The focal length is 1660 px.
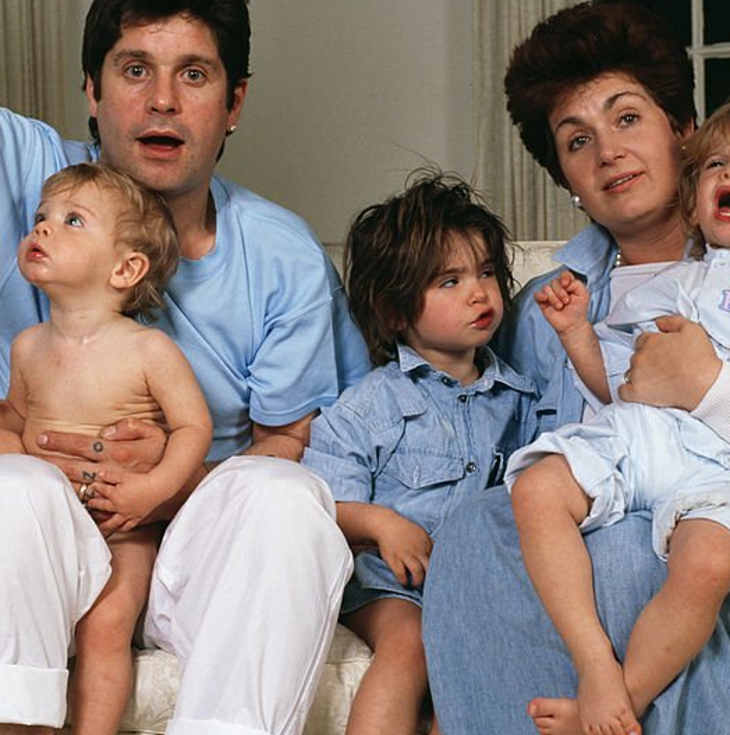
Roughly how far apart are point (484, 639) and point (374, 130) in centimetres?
293

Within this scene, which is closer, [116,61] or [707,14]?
[116,61]

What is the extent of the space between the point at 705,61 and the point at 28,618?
10.1 ft

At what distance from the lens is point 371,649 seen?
2009 mm

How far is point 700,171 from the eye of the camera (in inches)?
81.5

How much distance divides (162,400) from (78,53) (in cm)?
257

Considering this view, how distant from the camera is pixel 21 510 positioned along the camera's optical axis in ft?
5.86

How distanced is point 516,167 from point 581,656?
2.68 metres

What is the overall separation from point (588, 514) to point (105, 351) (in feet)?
2.10

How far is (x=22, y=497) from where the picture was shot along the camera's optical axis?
1.79 metres

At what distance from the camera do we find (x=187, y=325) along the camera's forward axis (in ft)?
7.33

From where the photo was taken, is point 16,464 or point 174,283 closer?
point 16,464

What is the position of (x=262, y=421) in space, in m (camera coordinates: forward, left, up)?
(2.25, 0.14, -0.07)

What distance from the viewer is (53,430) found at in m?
2.05

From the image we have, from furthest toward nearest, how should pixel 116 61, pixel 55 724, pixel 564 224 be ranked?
pixel 564 224 → pixel 116 61 → pixel 55 724

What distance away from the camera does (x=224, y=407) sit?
225cm

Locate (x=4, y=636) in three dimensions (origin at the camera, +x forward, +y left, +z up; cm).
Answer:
(175, 38, -28)

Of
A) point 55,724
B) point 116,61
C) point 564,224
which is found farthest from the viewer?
point 564,224

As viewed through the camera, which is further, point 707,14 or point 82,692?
point 707,14

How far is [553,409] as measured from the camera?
2.24 metres

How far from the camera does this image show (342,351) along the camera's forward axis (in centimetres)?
234

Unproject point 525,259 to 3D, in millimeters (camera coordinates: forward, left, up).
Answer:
(2717, -264, 177)

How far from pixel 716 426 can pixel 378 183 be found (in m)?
2.82
